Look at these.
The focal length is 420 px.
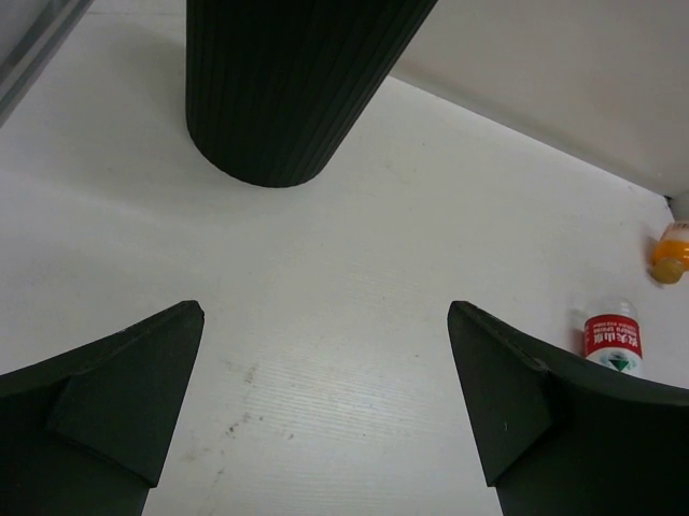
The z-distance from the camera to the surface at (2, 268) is 34.8 centimeters.
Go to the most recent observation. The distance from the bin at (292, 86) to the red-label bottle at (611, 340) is 49.0 centimeters.
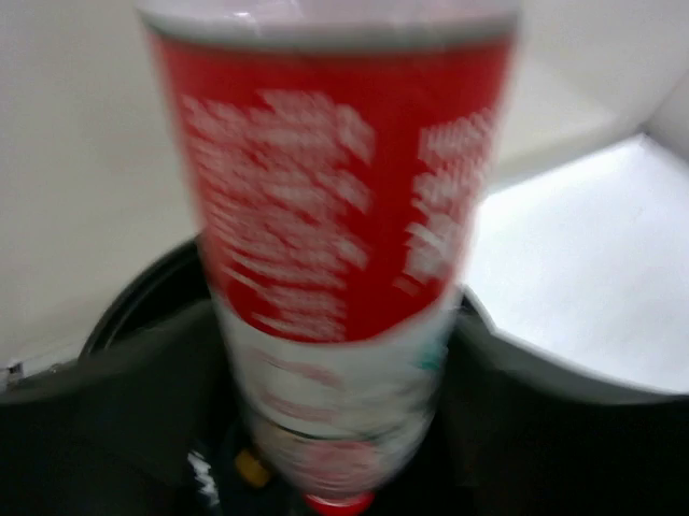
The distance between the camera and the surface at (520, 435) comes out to 7.5 centimeters.
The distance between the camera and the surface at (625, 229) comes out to 68.5 centimeters.
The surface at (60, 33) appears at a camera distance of 28.0 centimeters.
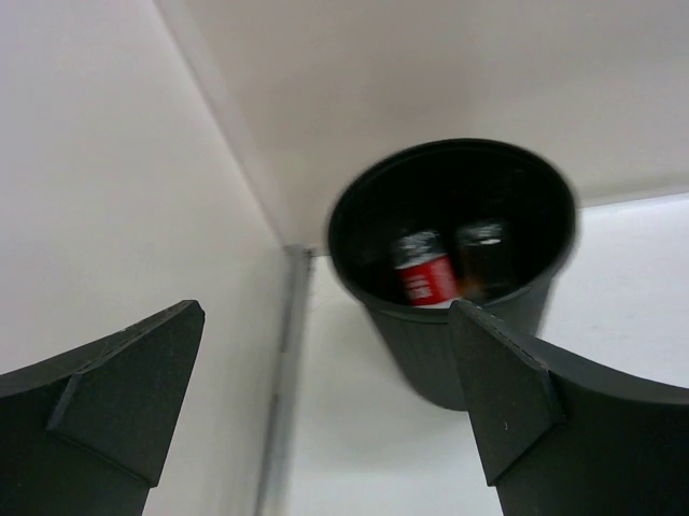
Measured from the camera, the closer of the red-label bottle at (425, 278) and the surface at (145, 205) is the surface at (145, 205).
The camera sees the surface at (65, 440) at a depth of 7.4 centimeters.
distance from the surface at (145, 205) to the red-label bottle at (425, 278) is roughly 32.5 centimeters
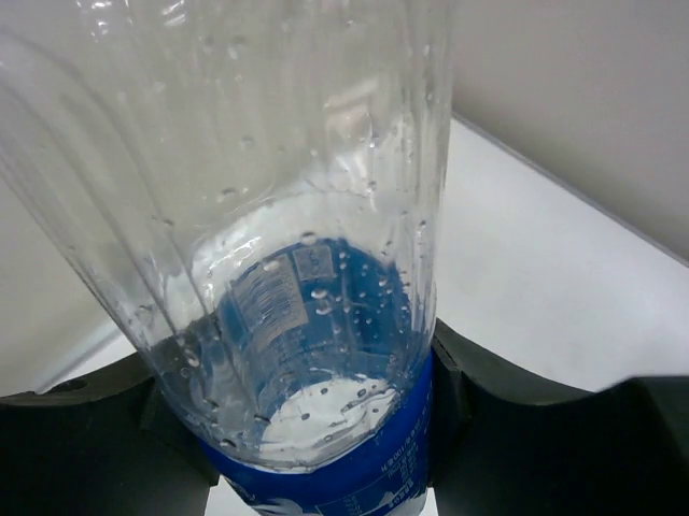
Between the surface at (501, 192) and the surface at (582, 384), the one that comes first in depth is the surface at (582, 384).
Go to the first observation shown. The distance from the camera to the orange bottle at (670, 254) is 71.6 centimeters.
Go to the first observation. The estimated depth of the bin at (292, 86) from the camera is 36.1 centimeters.
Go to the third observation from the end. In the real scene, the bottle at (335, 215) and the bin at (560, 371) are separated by 5.6 centimeters, point to point.
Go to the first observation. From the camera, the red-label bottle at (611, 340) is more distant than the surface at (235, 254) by 9.5 centimeters.
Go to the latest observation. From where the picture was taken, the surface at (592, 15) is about 64.3 centimeters away.
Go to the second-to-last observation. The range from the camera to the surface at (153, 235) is 44.5 centimeters.
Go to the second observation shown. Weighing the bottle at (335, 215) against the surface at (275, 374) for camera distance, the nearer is the bottle at (335, 215).
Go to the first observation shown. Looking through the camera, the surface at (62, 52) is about 47.3 centimeters away.
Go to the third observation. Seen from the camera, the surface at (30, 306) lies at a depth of 29.7 centimeters.
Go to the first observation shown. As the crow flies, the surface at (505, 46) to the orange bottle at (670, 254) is 45.2 centimeters.
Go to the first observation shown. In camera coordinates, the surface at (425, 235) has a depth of 56.0 centimeters.
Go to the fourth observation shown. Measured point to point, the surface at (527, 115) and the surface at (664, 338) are 45.7 centimeters apart.
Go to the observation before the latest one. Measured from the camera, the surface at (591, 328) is 56.9 centimeters away.
